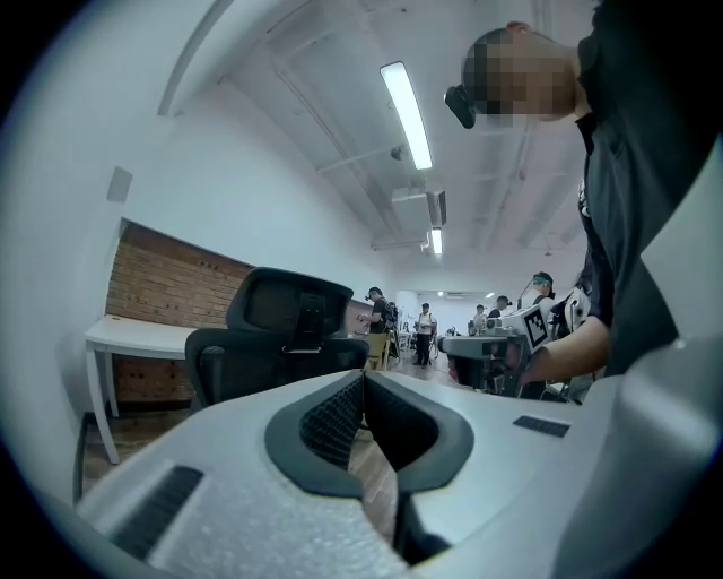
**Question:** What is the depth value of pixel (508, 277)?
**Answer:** Roughly 3.88 metres.

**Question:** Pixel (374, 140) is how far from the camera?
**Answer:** Roughly 1.89 metres.

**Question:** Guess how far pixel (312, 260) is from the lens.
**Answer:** Roughly 2.35 metres.

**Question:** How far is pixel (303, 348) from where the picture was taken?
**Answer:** Roughly 0.38 metres.

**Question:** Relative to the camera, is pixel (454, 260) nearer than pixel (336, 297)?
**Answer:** No.

